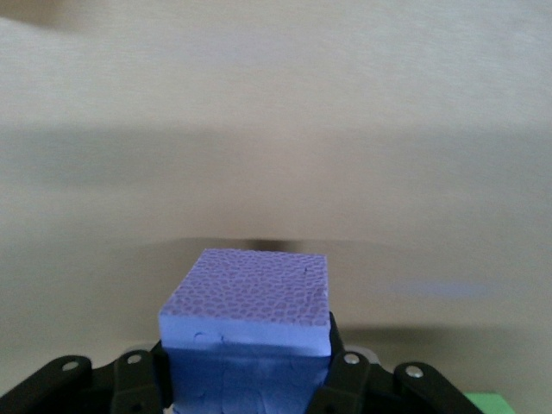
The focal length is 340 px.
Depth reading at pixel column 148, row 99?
roughly 16.4 cm
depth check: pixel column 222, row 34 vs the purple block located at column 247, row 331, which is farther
pixel column 222, row 34
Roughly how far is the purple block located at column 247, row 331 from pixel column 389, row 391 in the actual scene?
roughly 4.9 cm
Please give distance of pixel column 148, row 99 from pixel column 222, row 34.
roughly 4.7 cm
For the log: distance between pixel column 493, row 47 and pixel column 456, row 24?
roughly 2.1 cm
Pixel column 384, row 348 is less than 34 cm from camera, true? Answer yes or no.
yes
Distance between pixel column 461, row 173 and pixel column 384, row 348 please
roughly 11.8 cm
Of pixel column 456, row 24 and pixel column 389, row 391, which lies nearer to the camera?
pixel column 389, row 391
